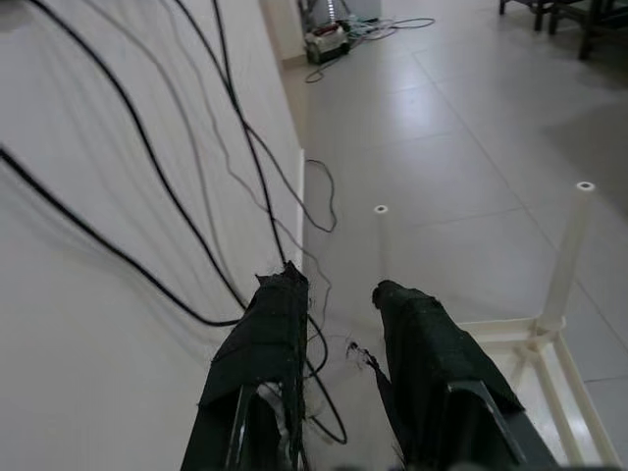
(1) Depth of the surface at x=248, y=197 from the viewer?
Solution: about 28.8 in
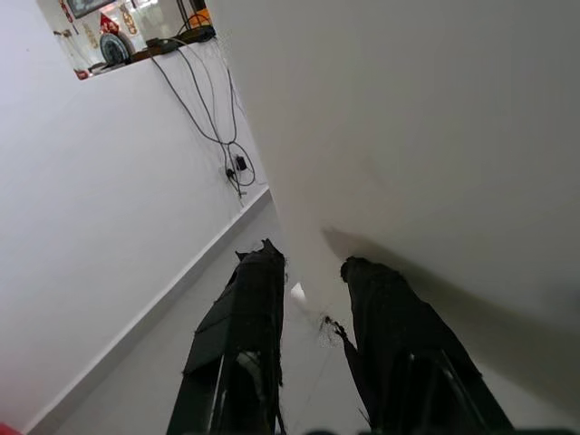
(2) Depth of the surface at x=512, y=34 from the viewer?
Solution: about 2.5 in
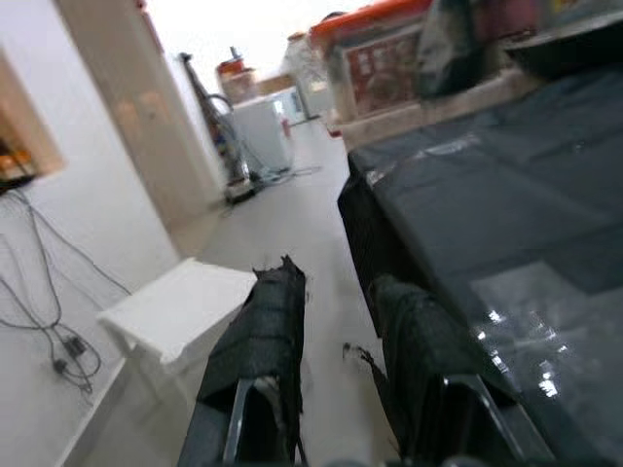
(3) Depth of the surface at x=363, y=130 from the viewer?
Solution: about 44.0 in
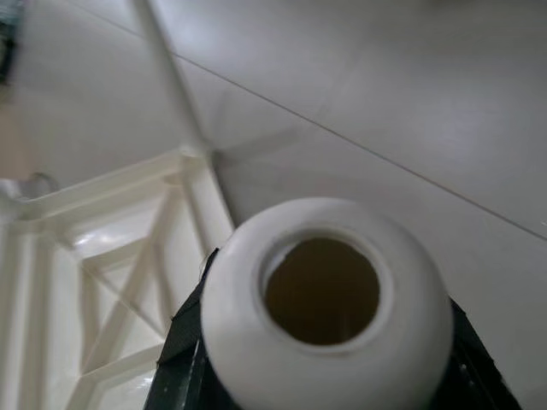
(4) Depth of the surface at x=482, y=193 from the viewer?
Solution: about 13.6 in
